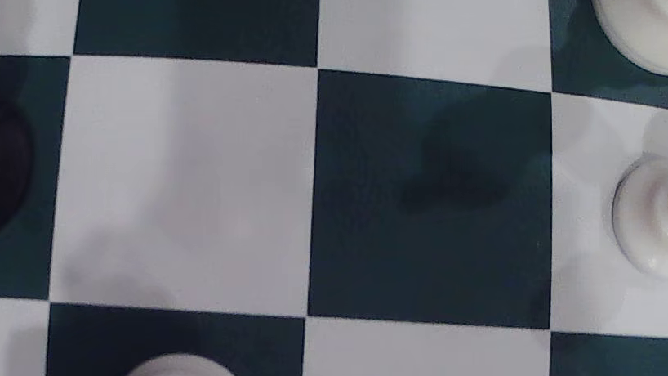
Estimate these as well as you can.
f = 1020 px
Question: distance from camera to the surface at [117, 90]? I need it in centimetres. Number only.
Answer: 14.7

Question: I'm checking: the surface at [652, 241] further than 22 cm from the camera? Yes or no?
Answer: No.

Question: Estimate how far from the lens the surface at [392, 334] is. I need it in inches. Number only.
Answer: 5.7

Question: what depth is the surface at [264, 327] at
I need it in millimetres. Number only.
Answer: 143

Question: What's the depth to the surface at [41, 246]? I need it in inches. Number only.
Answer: 5.6

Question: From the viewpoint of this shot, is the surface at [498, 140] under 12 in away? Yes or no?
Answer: Yes.

